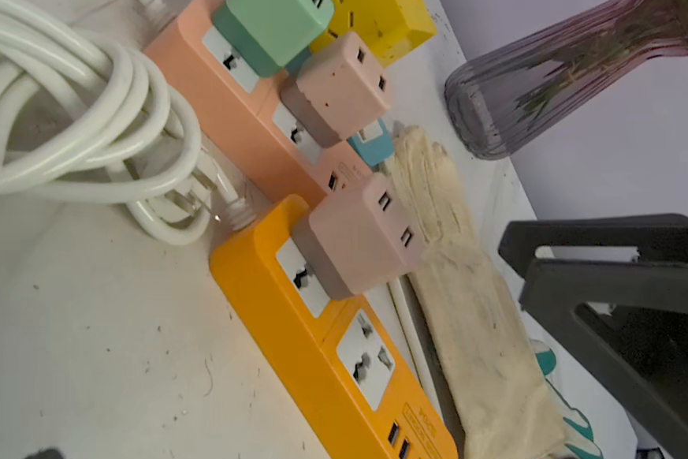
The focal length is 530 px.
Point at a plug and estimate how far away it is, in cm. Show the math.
Position in the image: (341, 92)
Endpoints: (302, 124), (378, 59)
Size in the image = √((378 - 302)² + (124 - 59)²) = 100 px
Real size ≈ 5.1 cm
Distance from the camera = focal length × real size / size in the image = 530 × 5.1 / 100 = 27.0 cm
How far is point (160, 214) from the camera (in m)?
0.225
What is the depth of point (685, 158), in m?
0.601
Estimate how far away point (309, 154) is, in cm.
28.7
